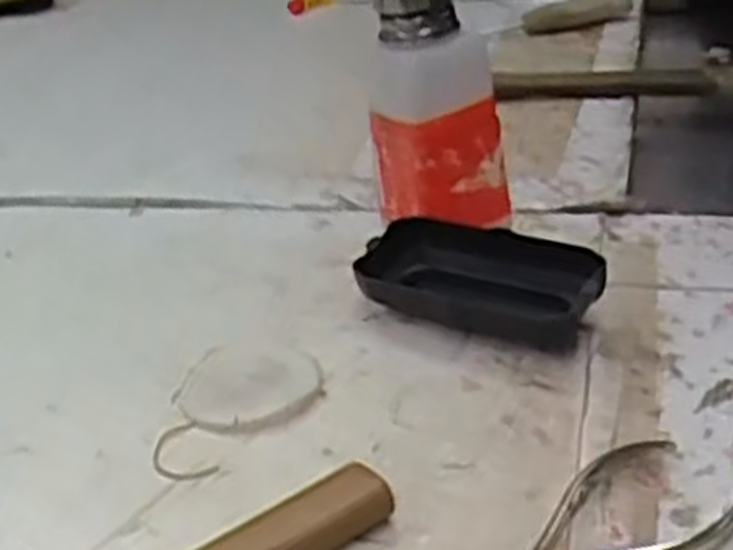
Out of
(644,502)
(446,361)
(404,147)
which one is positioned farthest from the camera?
(404,147)

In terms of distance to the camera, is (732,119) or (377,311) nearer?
(377,311)

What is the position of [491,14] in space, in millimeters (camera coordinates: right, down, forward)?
(107, -222, 889)

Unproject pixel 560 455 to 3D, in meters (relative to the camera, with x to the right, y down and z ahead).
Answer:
(0.073, 0.068, 0.393)

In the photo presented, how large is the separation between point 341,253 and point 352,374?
4.09 inches

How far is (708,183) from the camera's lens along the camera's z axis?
628mm

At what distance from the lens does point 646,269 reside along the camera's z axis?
503 mm

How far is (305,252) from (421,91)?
0.356ft

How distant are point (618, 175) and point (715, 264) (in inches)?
4.60

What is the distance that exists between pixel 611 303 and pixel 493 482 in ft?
0.415

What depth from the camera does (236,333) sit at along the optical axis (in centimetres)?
48.9

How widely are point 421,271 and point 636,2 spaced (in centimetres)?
46.3

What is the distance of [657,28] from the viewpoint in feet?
2.884

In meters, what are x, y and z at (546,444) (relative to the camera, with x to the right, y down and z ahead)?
(0.069, 0.065, 0.401)

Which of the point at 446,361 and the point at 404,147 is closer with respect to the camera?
the point at 446,361

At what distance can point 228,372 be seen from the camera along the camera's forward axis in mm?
458

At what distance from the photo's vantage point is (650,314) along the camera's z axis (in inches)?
18.37

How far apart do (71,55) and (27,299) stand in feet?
1.954

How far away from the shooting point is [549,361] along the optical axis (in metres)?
0.444

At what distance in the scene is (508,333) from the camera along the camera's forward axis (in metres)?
0.457

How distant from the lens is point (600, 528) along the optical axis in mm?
360

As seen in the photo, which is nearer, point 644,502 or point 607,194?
point 644,502

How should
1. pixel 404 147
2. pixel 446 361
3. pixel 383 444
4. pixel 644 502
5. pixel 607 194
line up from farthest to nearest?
1. pixel 607 194
2. pixel 404 147
3. pixel 446 361
4. pixel 383 444
5. pixel 644 502
